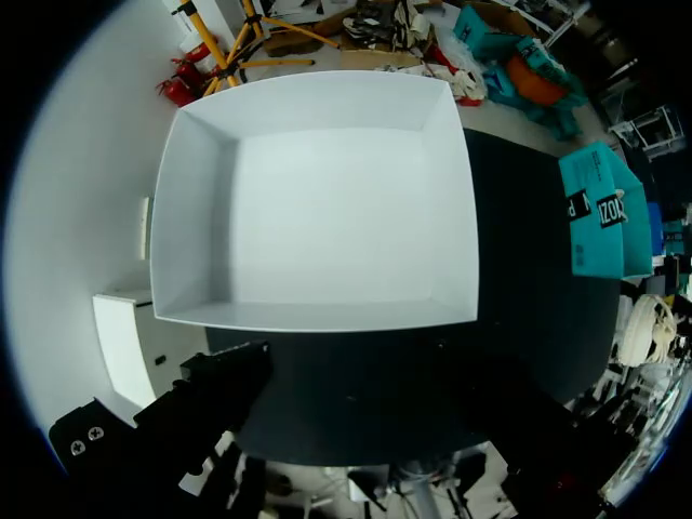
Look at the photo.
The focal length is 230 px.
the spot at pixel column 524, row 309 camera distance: 35.4 centimetres
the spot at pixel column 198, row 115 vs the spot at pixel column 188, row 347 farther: the spot at pixel column 188, row 347
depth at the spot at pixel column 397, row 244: 34.4 centimetres
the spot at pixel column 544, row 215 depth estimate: 35.2 centimetres
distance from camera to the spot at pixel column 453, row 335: 35.0 centimetres
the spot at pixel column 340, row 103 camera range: 26.6 centimetres
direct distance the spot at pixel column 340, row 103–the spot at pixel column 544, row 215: 44.8 centimetres
